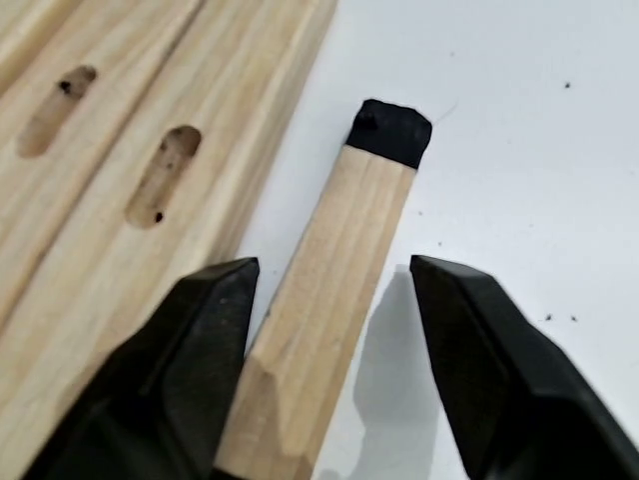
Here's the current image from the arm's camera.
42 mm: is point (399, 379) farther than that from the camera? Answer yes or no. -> Yes.
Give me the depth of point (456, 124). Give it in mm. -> 113 mm.
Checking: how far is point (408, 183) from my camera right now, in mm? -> 99 mm.
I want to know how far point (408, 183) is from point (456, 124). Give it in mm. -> 36 mm.
